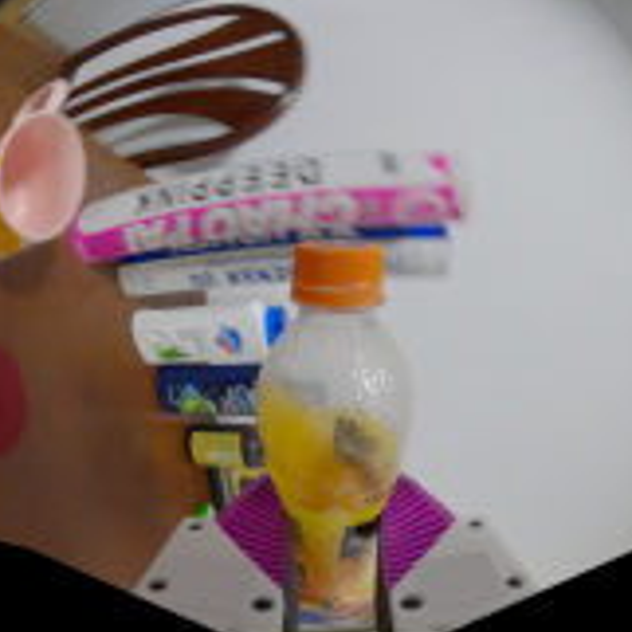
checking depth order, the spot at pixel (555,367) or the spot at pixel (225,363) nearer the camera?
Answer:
the spot at pixel (225,363)
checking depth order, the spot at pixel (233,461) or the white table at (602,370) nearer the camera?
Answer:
the spot at pixel (233,461)
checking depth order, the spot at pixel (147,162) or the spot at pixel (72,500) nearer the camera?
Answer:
the spot at pixel (72,500)
